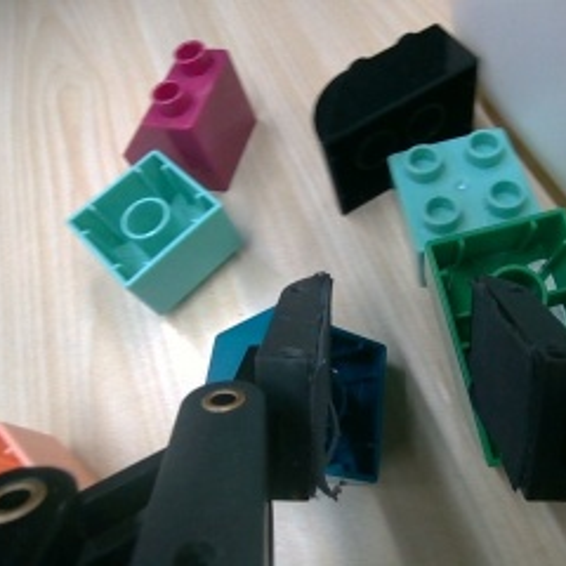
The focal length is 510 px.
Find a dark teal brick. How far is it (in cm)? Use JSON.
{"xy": [354, 402], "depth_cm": 10.7}
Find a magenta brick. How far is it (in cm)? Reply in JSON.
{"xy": [194, 121], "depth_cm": 14.0}
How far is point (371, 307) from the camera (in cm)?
13.8
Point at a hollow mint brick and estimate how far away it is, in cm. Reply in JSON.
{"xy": [152, 229], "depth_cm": 14.3}
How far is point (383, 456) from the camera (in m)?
0.121
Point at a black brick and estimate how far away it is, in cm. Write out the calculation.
Pixel: (395, 112)
Edge pixels: (326, 157), (470, 55)
Size in pixels = √((470 - 326)² + (157 - 55)²) = 176 px
True size ≈ 4.6 cm
Distance = focal length × true size / size in pixels = 510 × 4.6 / 176 = 13.3 cm
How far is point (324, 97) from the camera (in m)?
0.134
